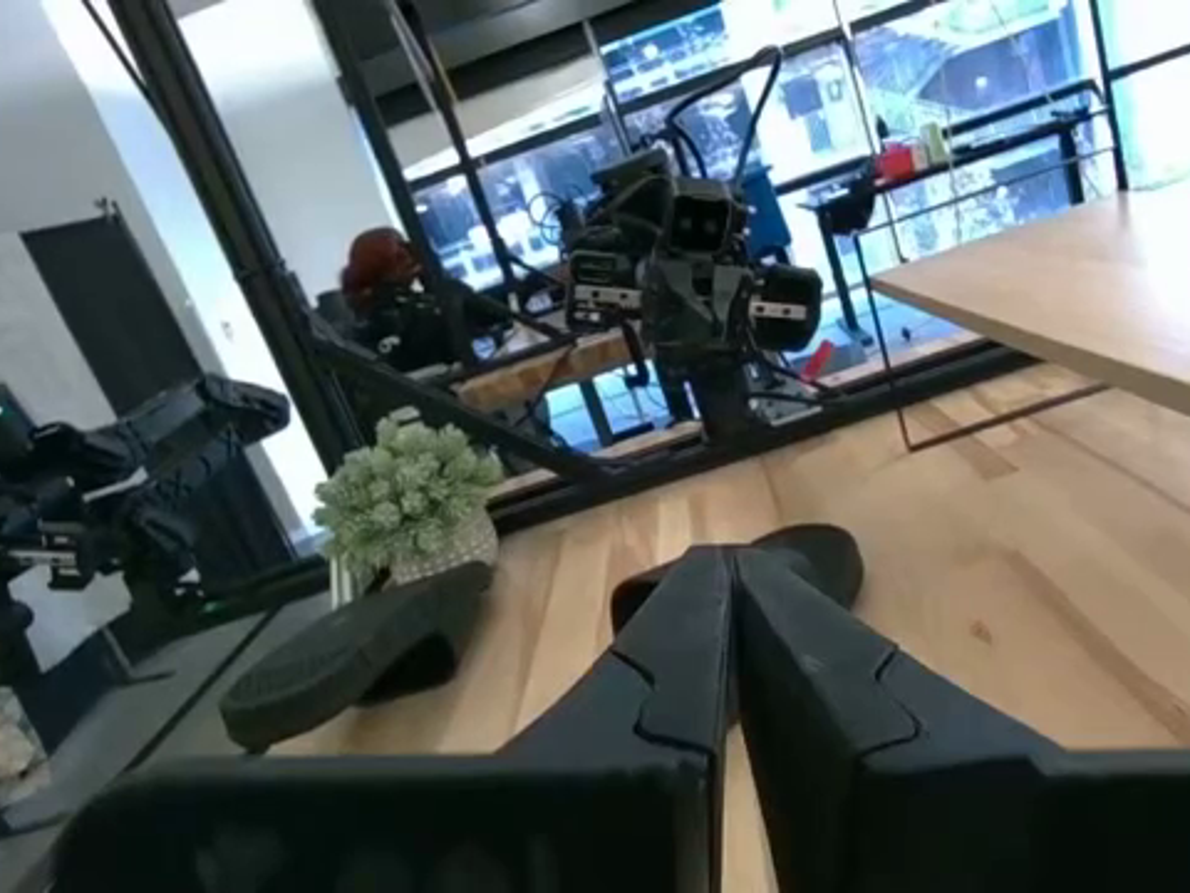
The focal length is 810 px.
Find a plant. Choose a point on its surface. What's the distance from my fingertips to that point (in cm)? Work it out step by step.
Where the fingertips would meet: pixel (746, 581), depth ≈ 10.9 cm
Plant: pixel (405, 494), depth ≈ 63.2 cm
Forward = object depth - fingertip depth = 63.2 - 10.9 = 52.3 cm
Right of the fingertips ≈ -21.5 cm
Down from the fingertips ≈ 2.2 cm
Straight-line distance = √(forward² + right² + down²) = √(52.3² + (-21.5)² + 2.2²) = 56.6 cm
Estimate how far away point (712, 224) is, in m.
0.593
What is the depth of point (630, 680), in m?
0.069
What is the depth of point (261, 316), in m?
0.705
